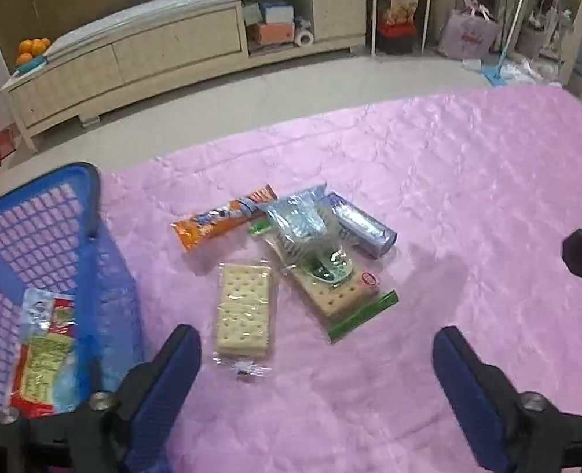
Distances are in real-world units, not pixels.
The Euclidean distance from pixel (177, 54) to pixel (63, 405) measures 147 centimetres.
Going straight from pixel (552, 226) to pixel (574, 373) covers 17 centimetres.
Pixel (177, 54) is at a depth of 132 centimetres.
